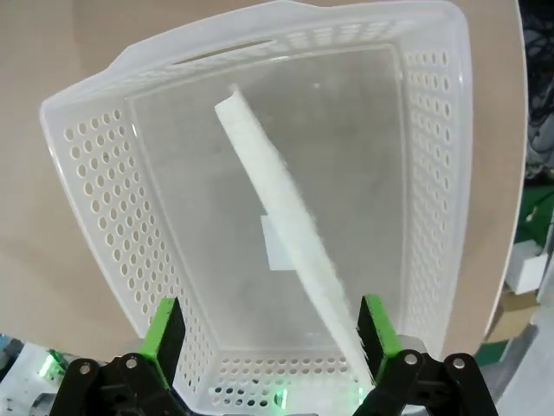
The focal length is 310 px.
Relative to the camera, pixel (78, 233) is deeper than pixel (304, 146) by 6.7 cm.
The camera depth at the basket at (95, 172) is 17.2 cm.
Out of pixel (407, 350) and pixel (207, 41), closest to the camera is pixel (407, 350).
The Euclidean distance from pixel (77, 60) to the basket at (95, 172) measures 10.4 cm.
The additional distance from the camera to pixel (292, 375), beyond pixel (77, 60), is 8.6 cm.
A straight line from pixel (304, 146) to pixel (78, 233) would be 23.2 cm long.
In camera coordinates, pixel (74, 374) has a depth of 7.5 cm.
